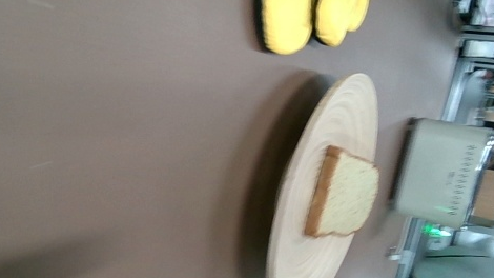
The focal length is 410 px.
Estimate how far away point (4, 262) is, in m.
0.18
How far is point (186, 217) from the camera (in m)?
0.30
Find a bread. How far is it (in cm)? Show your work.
Position in the image: (347, 185)
Endpoints: (334, 234), (355, 156)
Apparent span = sqrt((355 - 334)**2 + (234 - 156)**2) = 81 px
Real span ~ 9.5 cm
Distance = focal length * real span / apparent span = 410 * 9.5 / 81 = 48.1 cm
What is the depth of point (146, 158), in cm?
24.7
